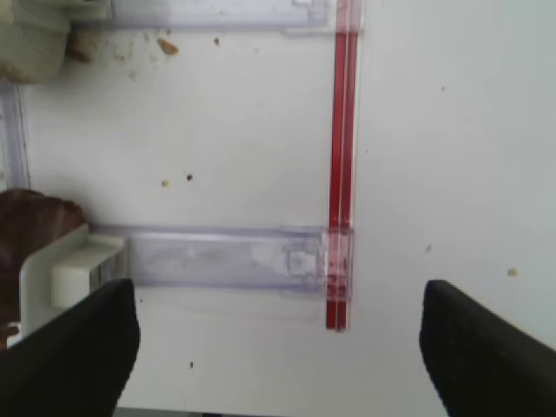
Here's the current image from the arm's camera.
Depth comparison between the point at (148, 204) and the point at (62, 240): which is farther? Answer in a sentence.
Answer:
Of the point at (148, 204) and the point at (62, 240), the more remote from the camera is the point at (148, 204).
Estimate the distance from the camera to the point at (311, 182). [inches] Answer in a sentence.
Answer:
From the viewpoint of this photo, the point at (311, 182) is 8.2 inches away.
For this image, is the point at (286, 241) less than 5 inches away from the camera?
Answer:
Nope
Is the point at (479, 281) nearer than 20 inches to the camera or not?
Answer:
Yep
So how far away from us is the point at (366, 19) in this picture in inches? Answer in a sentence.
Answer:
In this image, the depth of the point at (366, 19) is roughly 7.5 inches.
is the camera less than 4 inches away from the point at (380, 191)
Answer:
Nope
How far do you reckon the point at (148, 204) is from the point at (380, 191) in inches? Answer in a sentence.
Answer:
Between the point at (148, 204) and the point at (380, 191), the distance is 4.6 inches.
